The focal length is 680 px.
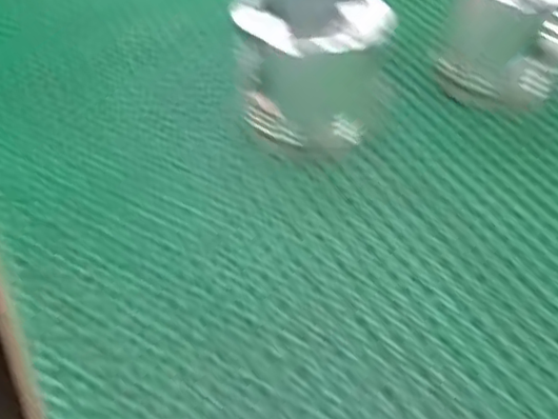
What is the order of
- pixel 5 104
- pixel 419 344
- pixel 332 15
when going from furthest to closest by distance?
pixel 5 104 → pixel 332 15 → pixel 419 344

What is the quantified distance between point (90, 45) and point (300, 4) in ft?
0.665

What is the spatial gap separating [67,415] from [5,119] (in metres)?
0.259

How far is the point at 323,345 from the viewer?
0.347 m

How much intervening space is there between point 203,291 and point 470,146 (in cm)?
20.7

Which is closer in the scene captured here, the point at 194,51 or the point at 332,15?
the point at 332,15

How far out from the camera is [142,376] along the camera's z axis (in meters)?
0.339

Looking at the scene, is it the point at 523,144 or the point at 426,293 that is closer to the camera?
the point at 426,293

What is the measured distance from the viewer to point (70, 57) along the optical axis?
0.540 meters

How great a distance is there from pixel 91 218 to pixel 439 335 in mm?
216

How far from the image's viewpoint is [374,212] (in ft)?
1.355

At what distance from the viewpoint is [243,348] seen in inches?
13.71

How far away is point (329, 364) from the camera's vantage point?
0.338m

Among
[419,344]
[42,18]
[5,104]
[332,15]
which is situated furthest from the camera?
[42,18]

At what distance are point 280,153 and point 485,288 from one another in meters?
0.161

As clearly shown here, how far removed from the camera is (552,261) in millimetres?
380

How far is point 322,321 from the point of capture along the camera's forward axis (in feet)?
1.173

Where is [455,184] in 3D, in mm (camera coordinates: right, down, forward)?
(112, -16, 428)

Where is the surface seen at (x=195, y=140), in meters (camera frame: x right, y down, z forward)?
(-0.057, -0.047, 0.467)

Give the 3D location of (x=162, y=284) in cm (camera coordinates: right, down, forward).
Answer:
(-6.4, 4.2, 37.7)

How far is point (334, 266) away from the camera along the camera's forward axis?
38.4 centimetres

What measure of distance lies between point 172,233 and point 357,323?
0.125m

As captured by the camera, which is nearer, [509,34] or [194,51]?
[509,34]
